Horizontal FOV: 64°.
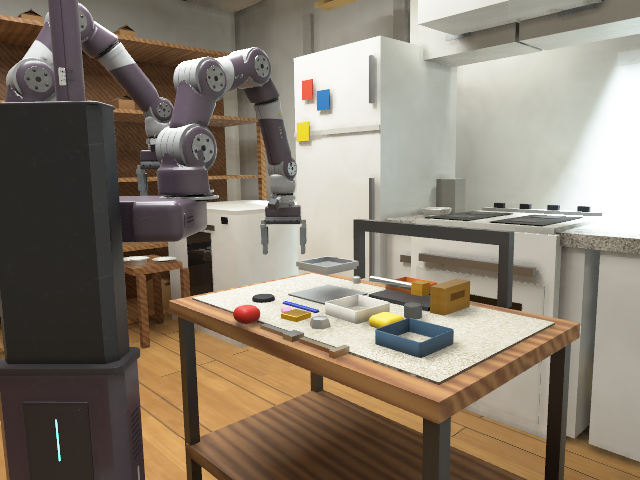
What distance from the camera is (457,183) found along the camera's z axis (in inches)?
126.31

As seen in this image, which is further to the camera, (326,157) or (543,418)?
(326,157)

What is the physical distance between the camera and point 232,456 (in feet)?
5.20

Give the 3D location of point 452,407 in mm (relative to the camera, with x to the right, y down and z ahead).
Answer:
(238, 301, 912)

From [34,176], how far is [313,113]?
2511 millimetres

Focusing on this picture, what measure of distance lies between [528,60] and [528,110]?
320mm

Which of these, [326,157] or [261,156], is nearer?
[326,157]

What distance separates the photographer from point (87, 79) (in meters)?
4.45

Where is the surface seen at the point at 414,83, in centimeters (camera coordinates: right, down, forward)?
(56.7, -93.8, 304.4)

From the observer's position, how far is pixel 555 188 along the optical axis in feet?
10.74

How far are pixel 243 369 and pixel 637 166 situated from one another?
2.65 metres

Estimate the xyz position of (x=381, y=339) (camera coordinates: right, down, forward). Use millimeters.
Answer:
(139, 224, 1143)

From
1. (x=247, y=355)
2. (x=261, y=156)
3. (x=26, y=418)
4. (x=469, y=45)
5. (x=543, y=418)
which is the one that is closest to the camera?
(x=26, y=418)

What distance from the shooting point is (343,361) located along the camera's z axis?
3.524 feet

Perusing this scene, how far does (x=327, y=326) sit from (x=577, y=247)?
56.68 inches

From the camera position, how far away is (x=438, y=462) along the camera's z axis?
3.024 feet

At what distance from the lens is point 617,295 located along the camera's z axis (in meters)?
2.12

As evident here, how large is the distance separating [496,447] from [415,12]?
8.075 feet

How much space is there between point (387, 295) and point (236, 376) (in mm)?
1853

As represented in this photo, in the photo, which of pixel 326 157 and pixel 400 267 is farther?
pixel 326 157

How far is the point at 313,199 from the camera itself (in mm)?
3341

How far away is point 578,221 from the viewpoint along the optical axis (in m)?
2.50

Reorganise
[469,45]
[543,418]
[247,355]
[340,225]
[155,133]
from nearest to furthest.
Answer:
[155,133] < [543,418] < [469,45] < [340,225] < [247,355]
